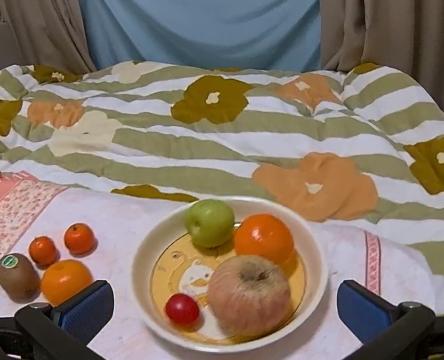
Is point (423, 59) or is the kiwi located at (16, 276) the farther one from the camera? Point (423, 59) is further away.
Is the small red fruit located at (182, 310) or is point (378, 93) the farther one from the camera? Point (378, 93) is further away.
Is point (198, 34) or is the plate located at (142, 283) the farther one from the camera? Point (198, 34) is further away.
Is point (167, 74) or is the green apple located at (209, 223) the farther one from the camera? Point (167, 74) is further away.
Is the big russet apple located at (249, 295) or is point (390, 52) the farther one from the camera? Point (390, 52) is further away.
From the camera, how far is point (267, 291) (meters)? The camera is 0.268 m from point (267, 291).
